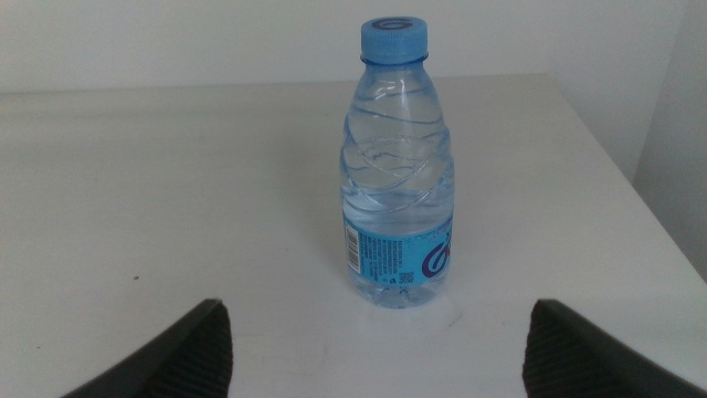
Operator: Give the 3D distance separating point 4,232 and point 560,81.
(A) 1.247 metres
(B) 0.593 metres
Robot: (B)
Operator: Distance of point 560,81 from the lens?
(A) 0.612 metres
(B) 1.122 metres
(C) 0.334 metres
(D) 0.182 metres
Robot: (A)
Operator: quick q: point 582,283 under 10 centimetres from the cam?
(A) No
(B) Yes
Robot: (A)
